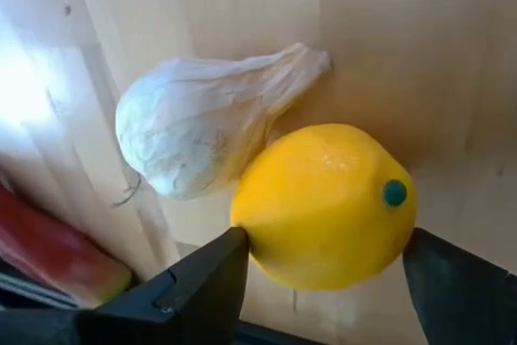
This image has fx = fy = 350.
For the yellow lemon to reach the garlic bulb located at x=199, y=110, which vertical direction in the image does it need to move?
up
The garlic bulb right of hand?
no
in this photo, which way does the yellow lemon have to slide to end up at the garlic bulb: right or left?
left
